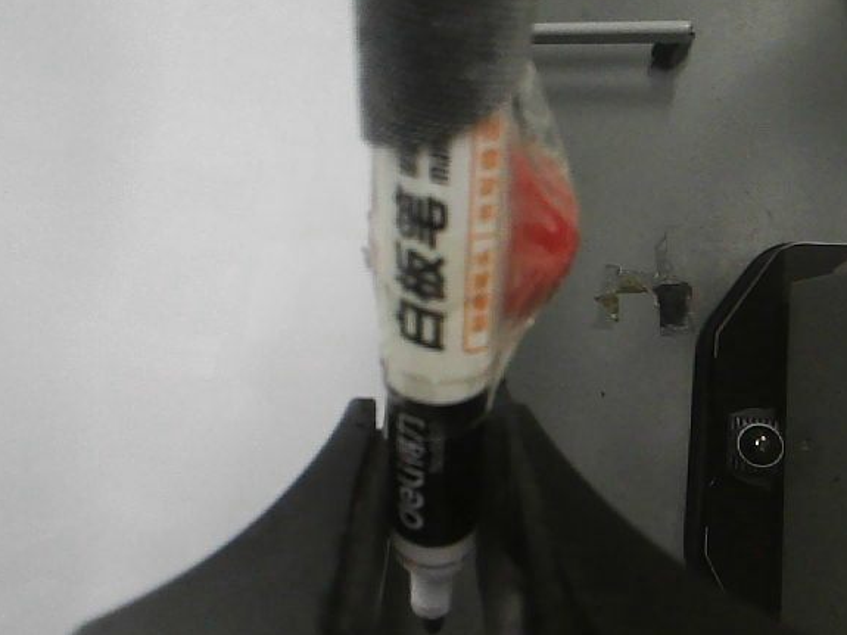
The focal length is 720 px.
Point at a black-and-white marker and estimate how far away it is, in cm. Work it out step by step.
Position in the image: (433, 397)
Edges: (375, 299), (558, 289)
Apparent size = √((558 - 375)² + (299 - 289)²) = 183 px
Physical size ≈ 2.9 cm
Depth = focal length · physical size / apparent size = 720 · 2.9 / 183 = 11.4 cm
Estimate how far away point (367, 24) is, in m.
0.081
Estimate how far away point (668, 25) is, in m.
1.106
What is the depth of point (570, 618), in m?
0.065
